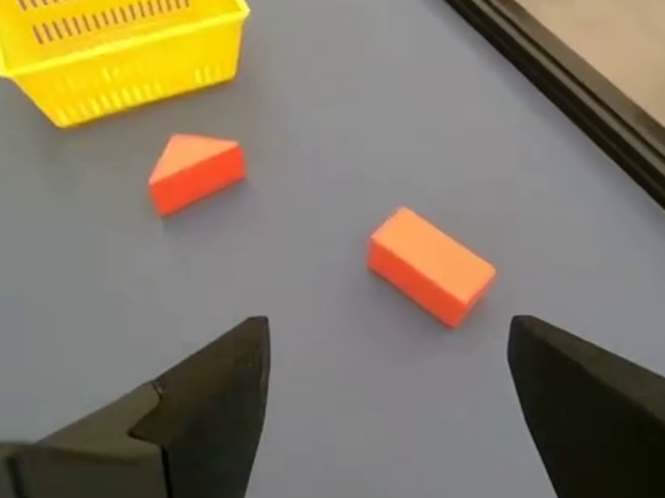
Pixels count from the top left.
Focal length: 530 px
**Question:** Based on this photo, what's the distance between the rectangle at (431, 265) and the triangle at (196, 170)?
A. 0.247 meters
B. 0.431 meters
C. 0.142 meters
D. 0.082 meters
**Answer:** C. 0.142 meters

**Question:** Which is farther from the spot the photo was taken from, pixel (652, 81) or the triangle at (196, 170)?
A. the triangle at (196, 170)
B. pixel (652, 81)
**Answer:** B. pixel (652, 81)

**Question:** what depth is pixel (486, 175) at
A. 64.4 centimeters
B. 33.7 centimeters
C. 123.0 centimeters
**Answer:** B. 33.7 centimeters

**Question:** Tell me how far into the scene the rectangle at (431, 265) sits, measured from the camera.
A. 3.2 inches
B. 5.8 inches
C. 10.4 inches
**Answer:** C. 10.4 inches

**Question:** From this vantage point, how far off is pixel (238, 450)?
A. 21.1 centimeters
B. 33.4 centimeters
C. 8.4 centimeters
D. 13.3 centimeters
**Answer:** C. 8.4 centimeters

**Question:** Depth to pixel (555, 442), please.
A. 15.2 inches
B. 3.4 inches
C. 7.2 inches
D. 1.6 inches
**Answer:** B. 3.4 inches

